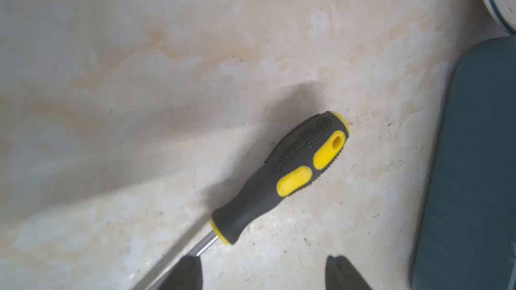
the teal storage box near column 479, row 171 sideways correction: 6 inches right
gripper advance to level with the teal storage box near column 479, row 171: 3 inches
